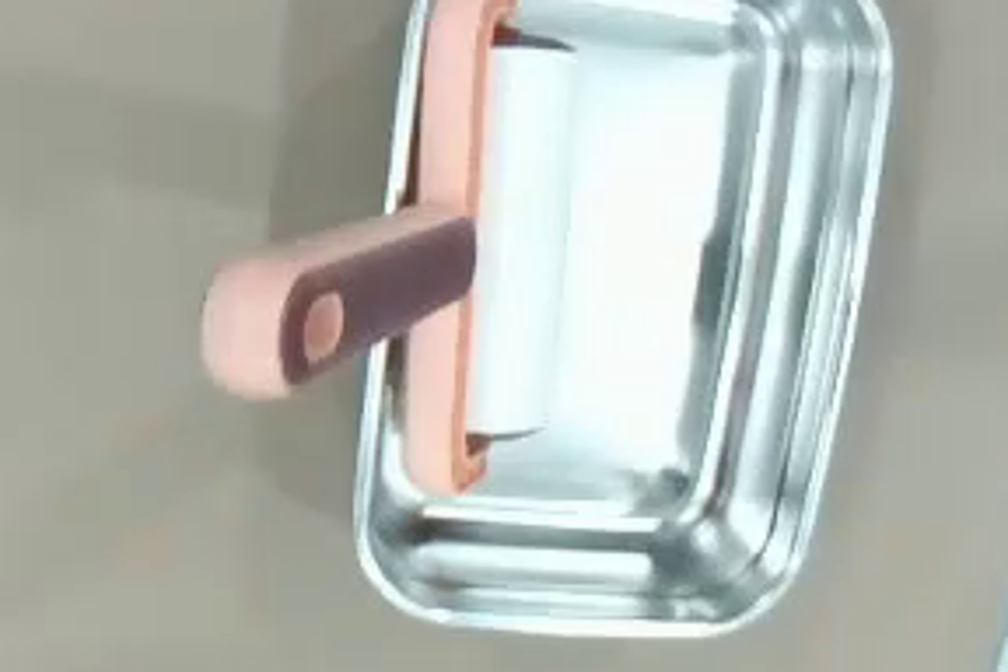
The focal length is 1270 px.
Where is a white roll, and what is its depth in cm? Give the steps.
Location: (530, 78)
Edge pixels: (510, 434), (534, 46)
Apparent span = sqrt((534 - 510)**2 + (434 - 46)**2) = 389 px
Real span ~ 10.0 cm
Distance = focal length * real span / apparent span = 1270 * 10.0 / 389 = 32.6 cm
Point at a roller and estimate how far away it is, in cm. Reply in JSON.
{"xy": [453, 278], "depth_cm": 28.9}
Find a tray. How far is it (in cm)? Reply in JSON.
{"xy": [656, 512], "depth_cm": 38.4}
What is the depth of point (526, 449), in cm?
38.1
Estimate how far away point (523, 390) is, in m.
0.329
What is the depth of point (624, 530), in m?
0.384
